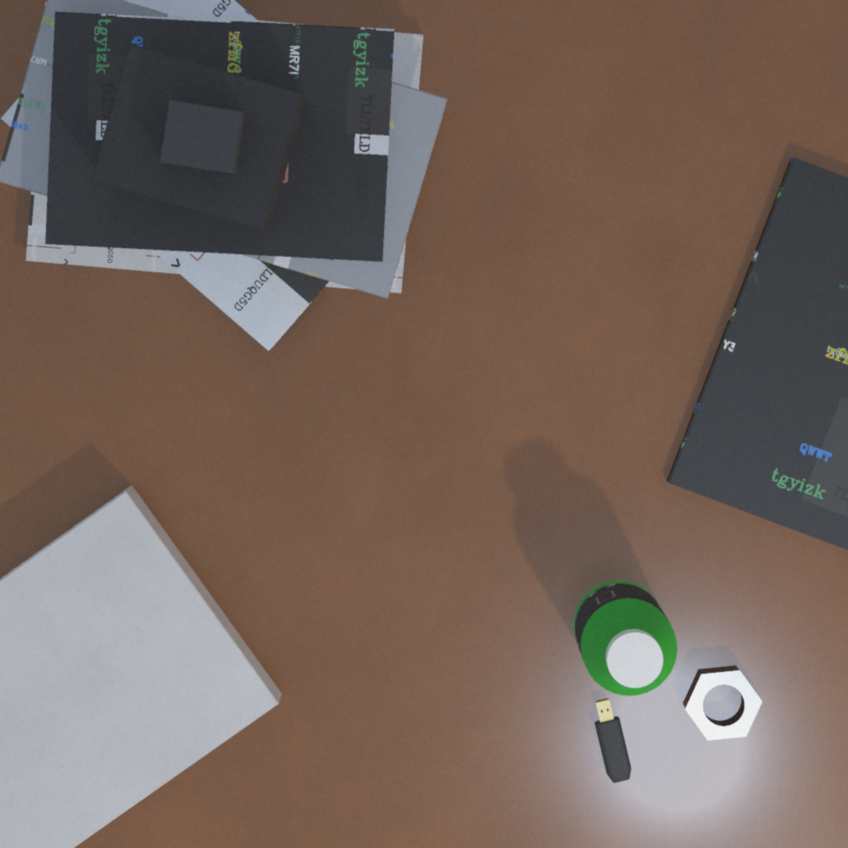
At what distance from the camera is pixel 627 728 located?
1.69 metres

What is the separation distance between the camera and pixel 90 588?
1644mm

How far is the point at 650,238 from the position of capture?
1.67 meters

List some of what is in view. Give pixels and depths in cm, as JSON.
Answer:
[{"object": "block", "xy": [202, 136], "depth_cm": 144.7}, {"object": "plug", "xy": [612, 743], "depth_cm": 167.5}]

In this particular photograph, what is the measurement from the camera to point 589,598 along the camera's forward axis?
5.435 ft

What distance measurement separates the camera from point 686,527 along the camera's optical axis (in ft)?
5.50

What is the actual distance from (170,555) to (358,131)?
27.6 centimetres

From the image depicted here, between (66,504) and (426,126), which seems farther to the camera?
(66,504)

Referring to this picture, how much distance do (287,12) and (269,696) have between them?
392 mm

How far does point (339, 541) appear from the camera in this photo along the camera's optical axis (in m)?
1.68

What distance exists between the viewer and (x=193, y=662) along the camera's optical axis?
1647 millimetres

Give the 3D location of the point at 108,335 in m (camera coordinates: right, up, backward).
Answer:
(-0.182, 0.051, -1.669)

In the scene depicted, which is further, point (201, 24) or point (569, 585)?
point (569, 585)

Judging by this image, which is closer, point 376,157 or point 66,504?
point 376,157

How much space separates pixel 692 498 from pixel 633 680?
163mm

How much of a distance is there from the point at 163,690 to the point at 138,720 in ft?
0.07

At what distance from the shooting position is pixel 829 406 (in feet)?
5.45

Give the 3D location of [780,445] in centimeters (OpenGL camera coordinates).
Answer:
(20.6, -1.2, -166.4)
